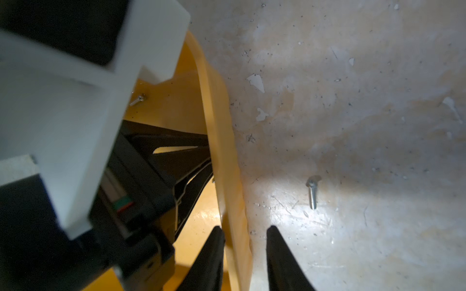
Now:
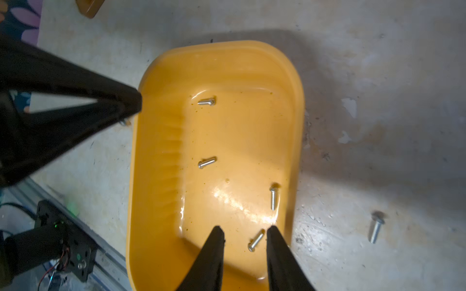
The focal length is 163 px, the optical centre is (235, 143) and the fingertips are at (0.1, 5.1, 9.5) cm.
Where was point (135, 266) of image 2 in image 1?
out of view
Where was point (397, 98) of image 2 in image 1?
[293, 60]
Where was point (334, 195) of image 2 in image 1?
[269, 175]
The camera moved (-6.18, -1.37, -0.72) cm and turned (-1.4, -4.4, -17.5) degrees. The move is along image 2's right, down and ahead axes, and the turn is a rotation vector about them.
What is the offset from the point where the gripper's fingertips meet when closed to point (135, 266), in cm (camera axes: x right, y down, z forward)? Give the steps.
In image 1: out of view, so can't triangulate
Estimated depth: about 17.2 cm
Right of the camera: about -10.6 cm
Down from the camera: about 12.1 cm
From the fingertips = (right, down, depth) - fingertips = (-10.6, 12.1, 17.2) - (0.1, 5.1, 9.5) = (-10.7, 7.0, 7.7) cm
Between the fingers? no
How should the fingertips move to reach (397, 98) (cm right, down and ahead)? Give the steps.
In image 1: (293, 60)
Lens distortion: small
Without the rotation = (293, 60) rotated by (1.4, 4.4, 17.5) degrees = (332, 76)
Shift in x = 332 - 397 = -65 px
Pixels from centre = 332 - 235 = 97 px
Depth = (focal length * move right - pixels from centre * move ahead) / shift = (163 * (-6.18) - 97 * (-0.72)) / (-65) = (-1007.34 - (-69.84)) / (-65) = -937.5 / (-65) = 14.4 cm
Right of the camera: about 14.4 cm
Down from the camera: about -3.8 cm
From the fingertips = (right, down, depth) - fingertips = (14.4, -3.8, 14.4) - (0.1, 5.1, 9.5) = (14.3, -8.9, 4.9) cm
Between the fingers? no
